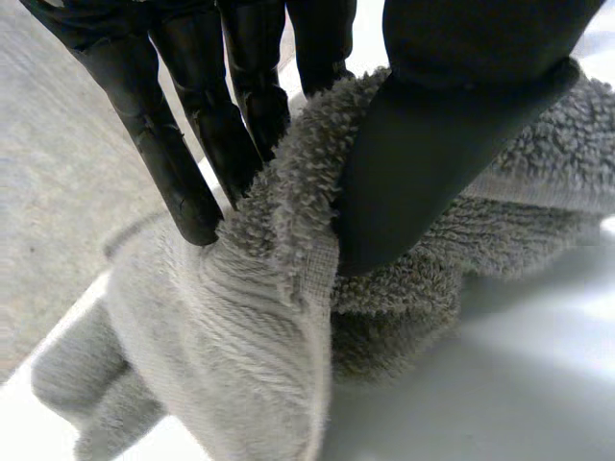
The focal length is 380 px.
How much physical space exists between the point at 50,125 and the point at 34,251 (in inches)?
7.52

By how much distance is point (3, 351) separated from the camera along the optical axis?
0.55 meters

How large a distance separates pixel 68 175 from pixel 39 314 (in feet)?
0.72

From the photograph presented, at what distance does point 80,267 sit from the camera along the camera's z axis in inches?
23.53

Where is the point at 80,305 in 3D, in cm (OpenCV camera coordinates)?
(-35.3, 11.2, 57.9)

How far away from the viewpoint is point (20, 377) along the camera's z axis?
0.52m

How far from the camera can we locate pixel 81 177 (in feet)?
1.93

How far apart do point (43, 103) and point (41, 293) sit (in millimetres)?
286

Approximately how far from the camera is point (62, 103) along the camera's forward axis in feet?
1.86

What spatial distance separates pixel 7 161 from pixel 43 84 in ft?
0.41

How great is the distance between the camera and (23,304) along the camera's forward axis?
0.56 metres

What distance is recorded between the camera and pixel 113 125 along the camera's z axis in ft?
2.00

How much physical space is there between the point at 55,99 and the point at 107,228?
0.21m

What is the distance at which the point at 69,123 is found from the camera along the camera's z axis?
575 mm

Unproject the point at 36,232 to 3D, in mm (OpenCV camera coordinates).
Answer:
(-409, -1, 562)

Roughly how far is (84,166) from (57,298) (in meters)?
0.21

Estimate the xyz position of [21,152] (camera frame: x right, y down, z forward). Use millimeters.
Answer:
(-418, -119, 545)

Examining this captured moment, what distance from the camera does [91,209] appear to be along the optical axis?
0.60 m
